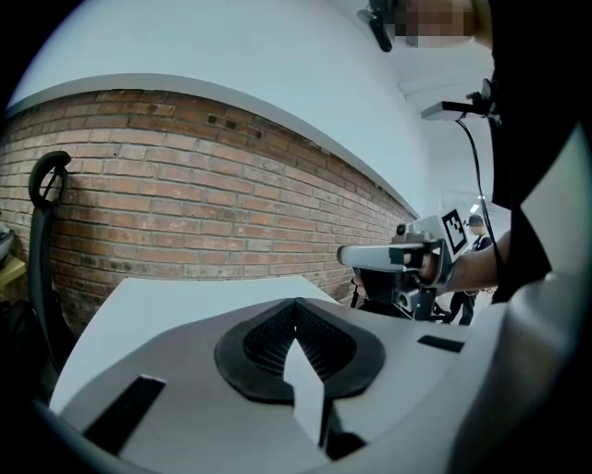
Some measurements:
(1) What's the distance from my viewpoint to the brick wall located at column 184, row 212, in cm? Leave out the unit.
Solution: 41.1
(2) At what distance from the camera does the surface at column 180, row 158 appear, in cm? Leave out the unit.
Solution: 36.3
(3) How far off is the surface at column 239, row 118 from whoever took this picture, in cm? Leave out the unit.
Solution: 43.0
